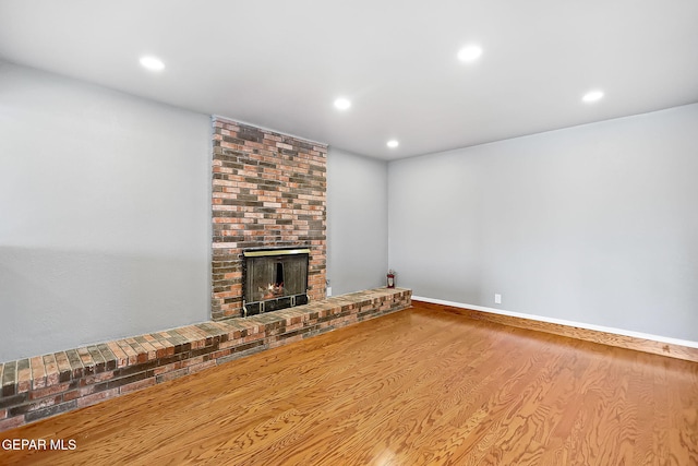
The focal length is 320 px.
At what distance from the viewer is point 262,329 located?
3.31 m

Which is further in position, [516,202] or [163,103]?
[516,202]

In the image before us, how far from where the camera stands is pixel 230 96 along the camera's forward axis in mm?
3074

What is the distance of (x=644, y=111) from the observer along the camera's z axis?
3.41 meters

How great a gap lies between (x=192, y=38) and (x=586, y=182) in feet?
14.0

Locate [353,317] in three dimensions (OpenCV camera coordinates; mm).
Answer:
(67, 1139, 4328)

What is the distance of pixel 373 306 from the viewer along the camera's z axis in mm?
4590

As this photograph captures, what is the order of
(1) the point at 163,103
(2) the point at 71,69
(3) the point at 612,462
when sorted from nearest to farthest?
(3) the point at 612,462
(2) the point at 71,69
(1) the point at 163,103

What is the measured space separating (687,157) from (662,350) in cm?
199

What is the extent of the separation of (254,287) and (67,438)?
2.09m

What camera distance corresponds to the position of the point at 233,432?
1920 mm

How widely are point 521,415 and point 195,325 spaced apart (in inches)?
119

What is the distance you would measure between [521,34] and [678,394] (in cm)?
293

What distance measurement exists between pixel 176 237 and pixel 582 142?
187 inches

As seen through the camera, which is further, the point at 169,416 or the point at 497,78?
the point at 497,78

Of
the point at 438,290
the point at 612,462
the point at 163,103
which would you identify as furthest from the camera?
the point at 438,290

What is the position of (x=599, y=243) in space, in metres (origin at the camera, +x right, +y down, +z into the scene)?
(2.91, 0.13, 3.71)

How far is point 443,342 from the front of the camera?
357 centimetres

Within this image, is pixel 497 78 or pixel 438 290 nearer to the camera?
pixel 497 78

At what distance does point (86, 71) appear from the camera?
260cm

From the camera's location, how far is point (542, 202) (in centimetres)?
412

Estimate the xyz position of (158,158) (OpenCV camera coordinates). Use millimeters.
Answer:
(-1919, -748, 3217)

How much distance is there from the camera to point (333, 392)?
2418 millimetres
